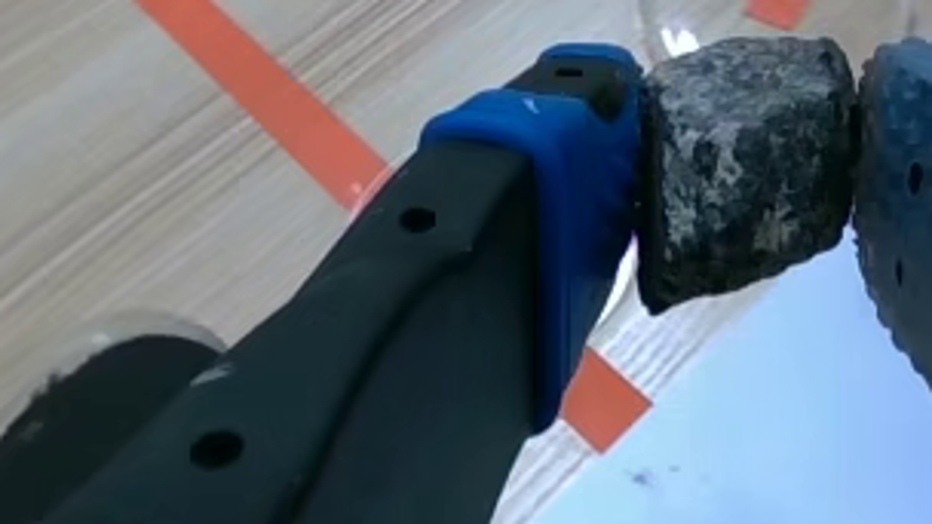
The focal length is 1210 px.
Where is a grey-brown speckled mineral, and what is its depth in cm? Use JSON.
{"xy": [749, 117], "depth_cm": 13.5}
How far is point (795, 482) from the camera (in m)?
0.315
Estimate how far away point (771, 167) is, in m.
0.138
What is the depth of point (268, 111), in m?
0.403
